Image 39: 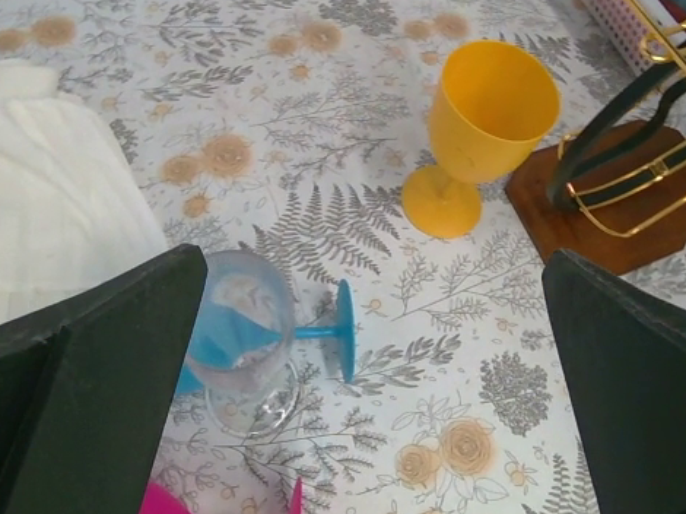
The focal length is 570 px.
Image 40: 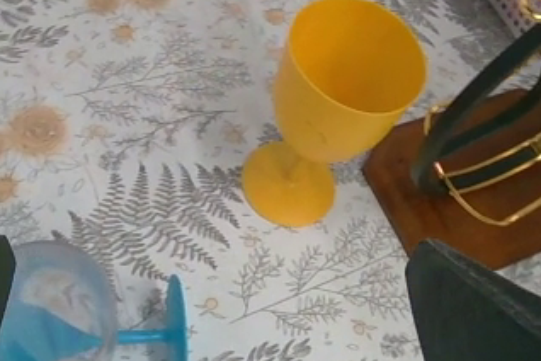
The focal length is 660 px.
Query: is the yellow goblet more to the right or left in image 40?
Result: right
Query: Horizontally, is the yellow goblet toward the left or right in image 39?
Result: right
